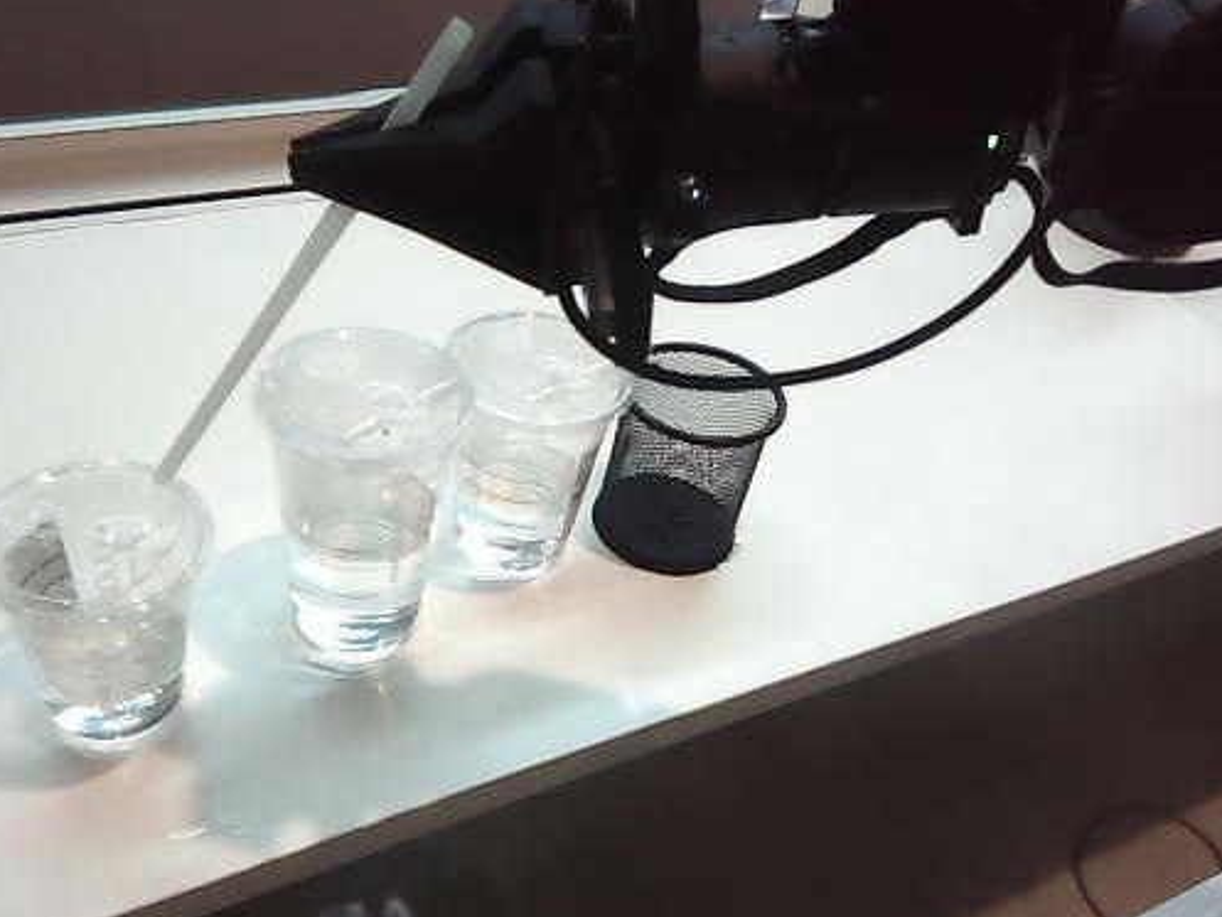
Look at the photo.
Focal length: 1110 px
**Question:** If the wrist rolled 180 degrees so the camera is upside down, would the cup show up to the left or right of the straw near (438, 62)?
[A] right [B] left
**Answer:** A

**Question:** Scanning the photo bottom row first and moving up, which gets encountered later, the straw or the cup?
[A] the straw [B] the cup
**Answer:** A

**Question:** If the straw tows the cup behind it, which way is the pair heading in the image, left or right?
[A] left [B] right
**Answer:** B

**Question:** In top-left-origin pixel coordinates, would checking whether the y of the cup is below the y of the straw numerically return true?
[A] yes [B] no
**Answer:** B

